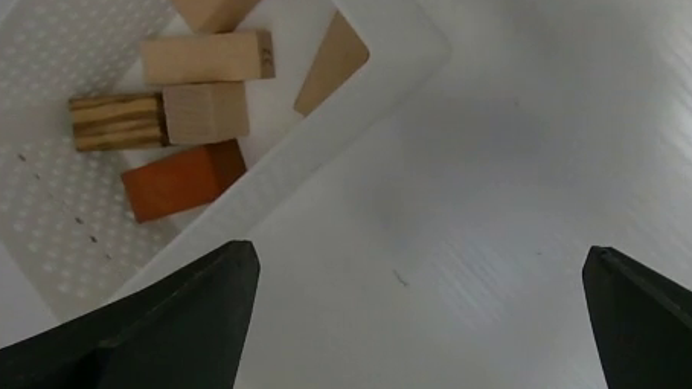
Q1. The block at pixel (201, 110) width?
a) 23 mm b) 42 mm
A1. b)

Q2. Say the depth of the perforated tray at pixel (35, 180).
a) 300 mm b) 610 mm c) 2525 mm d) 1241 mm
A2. a)

